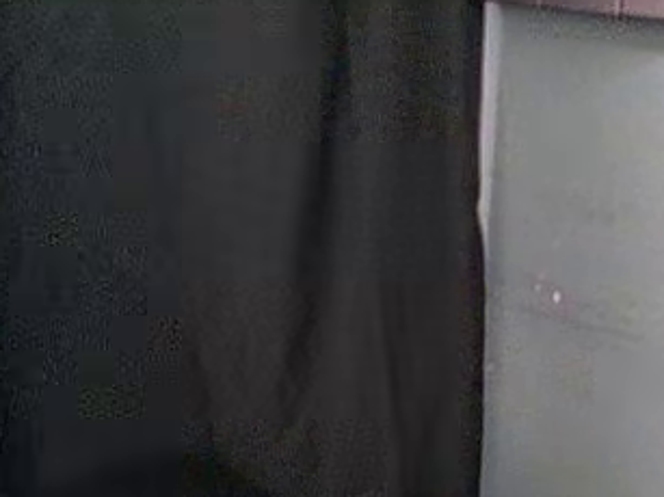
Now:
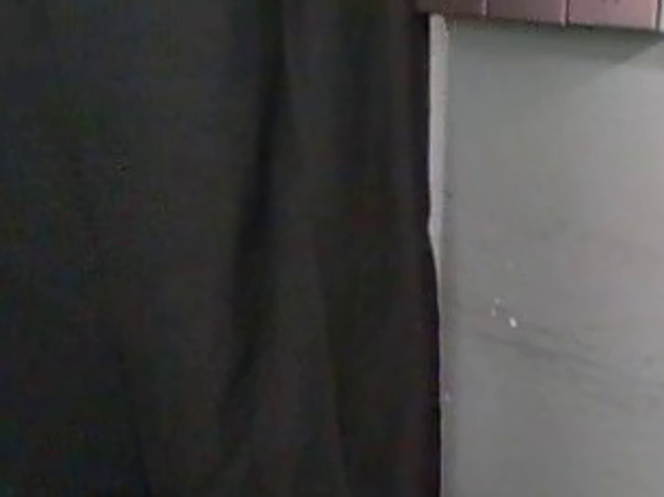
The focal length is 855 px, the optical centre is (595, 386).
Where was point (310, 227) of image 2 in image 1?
[367, 203]
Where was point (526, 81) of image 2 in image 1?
[577, 66]
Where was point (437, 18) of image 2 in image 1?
[492, 5]
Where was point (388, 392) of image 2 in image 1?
[436, 360]
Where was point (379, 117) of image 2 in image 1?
[435, 99]
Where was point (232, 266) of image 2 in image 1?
[295, 239]
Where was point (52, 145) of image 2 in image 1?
[136, 124]
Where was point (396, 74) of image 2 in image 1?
[453, 58]
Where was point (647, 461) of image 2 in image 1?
out of view
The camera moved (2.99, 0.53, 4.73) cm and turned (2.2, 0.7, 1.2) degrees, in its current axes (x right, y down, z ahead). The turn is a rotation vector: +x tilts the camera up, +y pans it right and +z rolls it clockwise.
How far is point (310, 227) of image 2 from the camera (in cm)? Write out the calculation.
Match in image 1: (367, 203)
Lens distortion: small
Corrected for the turn = (367, 203) rotated by (-2.2, -0.7, -1.2) degrees = (354, 241)
Shift in x = 354 - 310 = 44 px
Pixels from centre = 354 - 595 = -241 px
Depth = (focal length · move right - pixels from centre · move ahead) / shift = (855 · 2.99 - (-241) · 4.73) / 44 = (2556.45 - (-1139.93)) / 44 = 3696.38 / 44 = 84.0 cm
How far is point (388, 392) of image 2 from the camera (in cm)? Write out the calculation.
Match in image 1: (436, 360)
Lens distortion: small
Corrected for the turn = (436, 360) rotated by (-2.2, -0.7, -1.2) degrees = (425, 396)
Shift in x = 425 - 388 = 37 px
Pixels from centre = 425 - 595 = -170 px
Depth = (focal length · move right - pixels from centre · move ahead) / shift = (855 · 2.99 - (-170) · 4.73) / 37 = (2556.45 - (-804.1)) / 37 = 3360.55 / 37 = 90.8 cm
